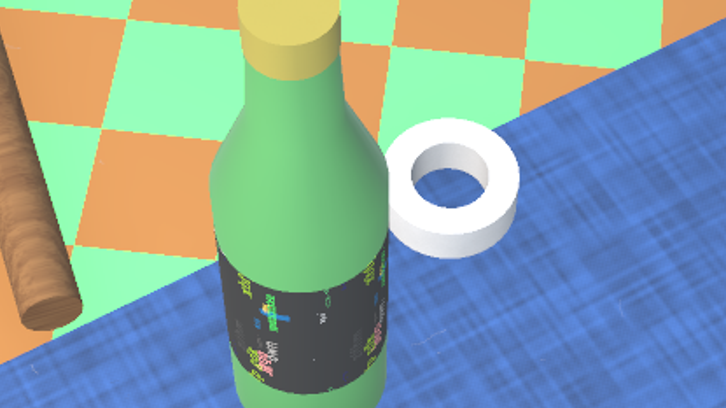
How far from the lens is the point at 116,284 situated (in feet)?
2.56

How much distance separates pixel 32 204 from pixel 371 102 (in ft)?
0.50

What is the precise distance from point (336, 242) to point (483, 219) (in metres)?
0.16

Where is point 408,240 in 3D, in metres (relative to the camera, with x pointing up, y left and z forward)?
(-0.015, -0.019, 0.782)

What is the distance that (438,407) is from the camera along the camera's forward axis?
74.7 centimetres

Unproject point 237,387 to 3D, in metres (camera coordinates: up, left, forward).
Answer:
(-0.071, 0.049, 0.745)

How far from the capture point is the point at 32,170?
2.567 ft

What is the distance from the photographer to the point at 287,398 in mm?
710

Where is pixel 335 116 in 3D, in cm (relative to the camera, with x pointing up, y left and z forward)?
(2.7, 0.9, 59.3)

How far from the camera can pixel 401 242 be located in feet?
2.58

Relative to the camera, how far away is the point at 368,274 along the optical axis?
653 mm

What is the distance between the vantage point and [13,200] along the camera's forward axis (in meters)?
0.77

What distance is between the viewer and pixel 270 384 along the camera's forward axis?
70.5cm

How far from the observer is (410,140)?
791mm
